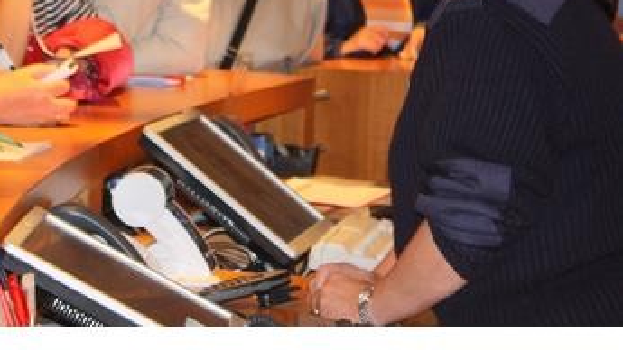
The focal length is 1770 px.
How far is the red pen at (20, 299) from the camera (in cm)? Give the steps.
Edge pixels: (12, 273), (25, 326)
True span across the view ≈ 7.4 cm
Apparent span = sqrt((25 - 12)^2 + (326 - 273)^2) = 55 px
Distance = focal length * true span / apparent span = 1770 * 7.4 / 55 = 238.1 cm
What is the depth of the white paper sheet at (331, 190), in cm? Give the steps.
Edge pixels: (285, 182), (389, 193)
True span across the view ≈ 27.6 cm
Apparent span = sqrt((389 - 285)^2 + (193 - 182)^2) = 105 px
Distance = focal length * true span / apparent span = 1770 * 27.6 / 105 = 465.3 cm
